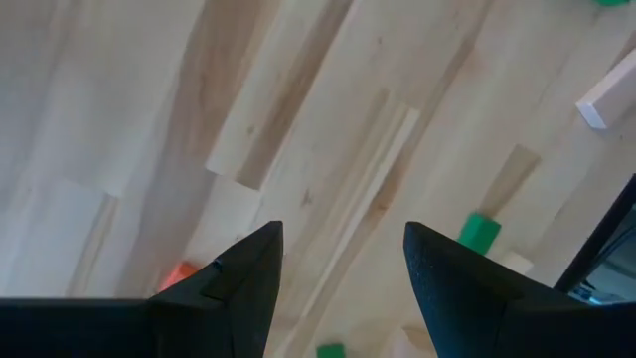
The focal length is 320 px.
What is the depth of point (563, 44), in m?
0.264
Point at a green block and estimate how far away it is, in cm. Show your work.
Pixel: (480, 230)
Edges: (464, 225), (493, 240)
Size in pixels = √((493 − 464)² + (240 − 225)²) = 33 px
Actual size ≈ 2.9 cm
Distance = focal length × actual size / size in pixels = 320 × 2.9 / 33 = 28.1 cm
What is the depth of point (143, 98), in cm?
22.1
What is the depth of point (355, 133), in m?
0.253
